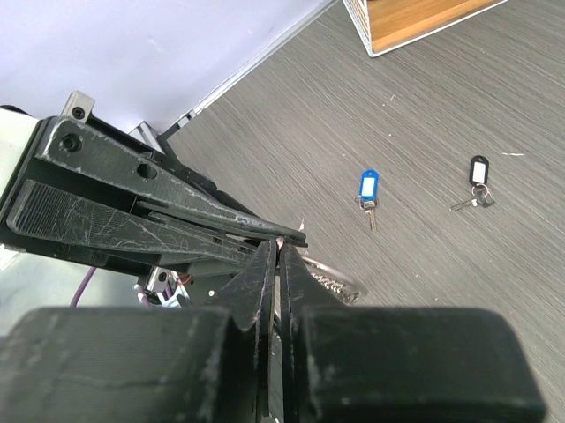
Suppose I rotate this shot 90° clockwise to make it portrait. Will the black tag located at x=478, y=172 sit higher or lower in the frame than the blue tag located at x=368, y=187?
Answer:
Lower
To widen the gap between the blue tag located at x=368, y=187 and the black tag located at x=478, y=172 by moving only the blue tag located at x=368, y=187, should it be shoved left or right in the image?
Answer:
Left
